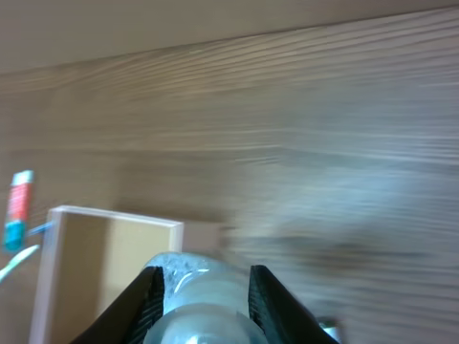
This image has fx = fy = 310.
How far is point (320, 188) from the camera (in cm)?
35.2
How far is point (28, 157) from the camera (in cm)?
61.4
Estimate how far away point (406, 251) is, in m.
0.306
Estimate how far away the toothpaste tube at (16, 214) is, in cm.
59.0
